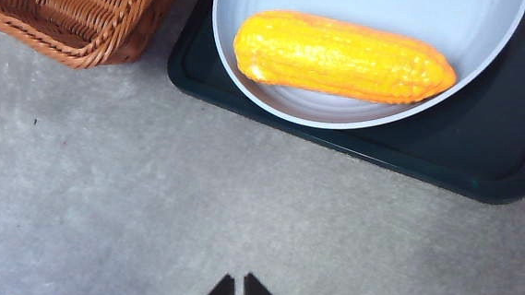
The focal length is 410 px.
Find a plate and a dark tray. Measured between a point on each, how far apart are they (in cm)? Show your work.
Plate: pixel (466, 10), depth ≈ 26.3 cm
Dark tray: pixel (462, 146), depth ≈ 24.8 cm
Offset in the image plane ≈ 8.8 cm
Depth offset = 26.3 − 24.8 = 1.5 cm
Straight-line distance = √(offset in the image plane² + depth offset²) = √(8.8² + 1.5²) = 8.9 cm
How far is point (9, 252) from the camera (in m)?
0.35
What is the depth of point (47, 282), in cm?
33.0
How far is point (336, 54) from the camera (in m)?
0.24
